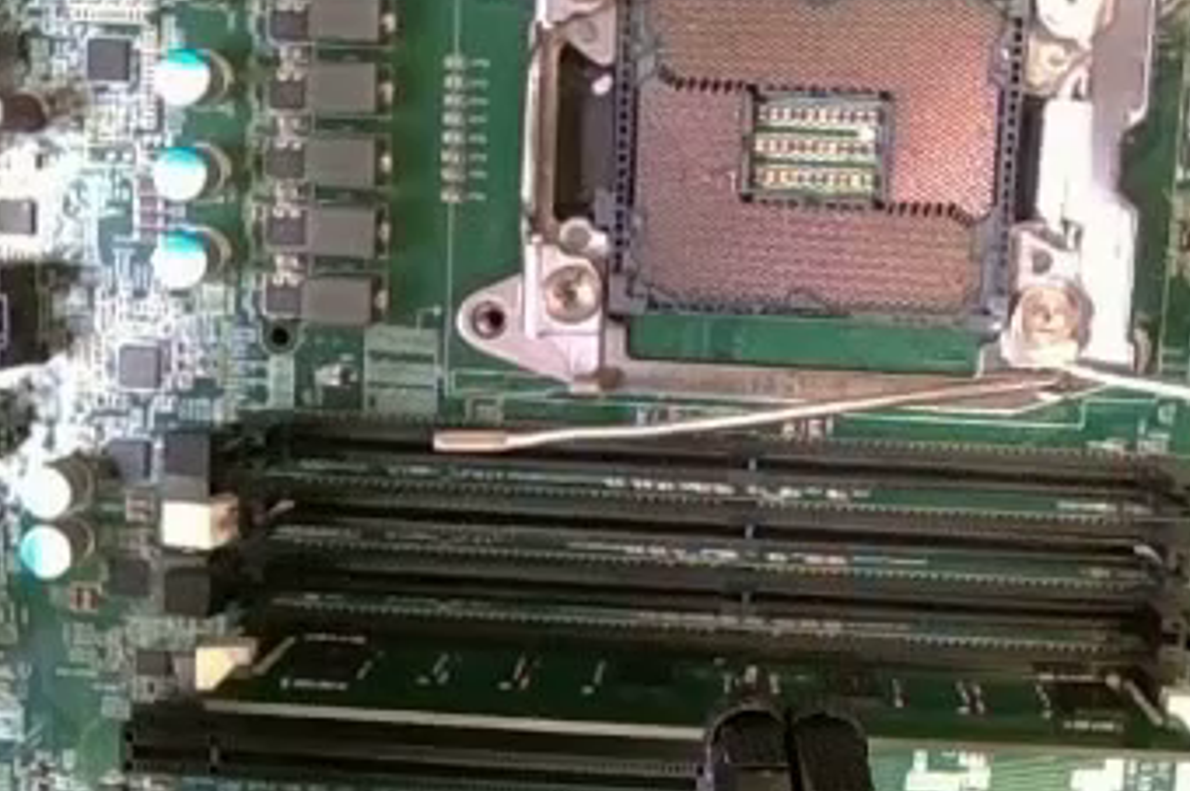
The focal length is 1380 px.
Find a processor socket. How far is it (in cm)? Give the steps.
Pixel: (775, 141)
Edge pixels: (619, 134), (1010, 156)
Size in the image = sqrt((1010 - 619)^2 + (156 - 134)^2) = 392 px
Real size ≈ 5.7 cm
Depth = focal length * real size / size in the image = 1380 * 5.7 / 392 = 20.1 cm
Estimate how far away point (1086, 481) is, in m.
0.204
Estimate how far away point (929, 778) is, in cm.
21.4
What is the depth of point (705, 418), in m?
0.207
